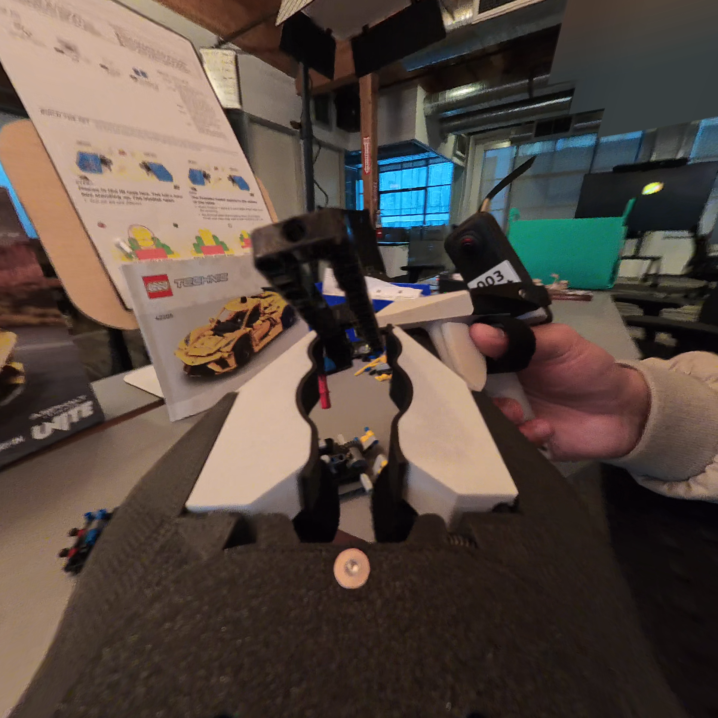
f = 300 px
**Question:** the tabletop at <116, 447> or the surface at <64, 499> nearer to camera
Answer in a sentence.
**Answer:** Between the tabletop at <116, 447> and the surface at <64, 499>, the lens is nearest to the surface at <64, 499>.

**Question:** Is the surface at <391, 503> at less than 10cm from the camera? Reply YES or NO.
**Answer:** NO

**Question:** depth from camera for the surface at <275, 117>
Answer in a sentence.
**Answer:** Relative to the camera, the surface at <275, 117> sits at a depth of 424cm.

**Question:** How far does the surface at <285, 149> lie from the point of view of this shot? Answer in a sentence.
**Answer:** Looking through the camera, the surface at <285, 149> is about 454cm away.

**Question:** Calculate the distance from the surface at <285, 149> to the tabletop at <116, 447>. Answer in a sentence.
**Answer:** A straight line from the surface at <285, 149> to the tabletop at <116, 447> would be 539cm long.

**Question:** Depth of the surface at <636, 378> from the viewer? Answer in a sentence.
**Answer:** In camera coordinates, the surface at <636, 378> has a depth of 21cm.

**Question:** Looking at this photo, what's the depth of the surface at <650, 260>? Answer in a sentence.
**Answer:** From the lens, the surface at <650, 260> is about 473cm away.

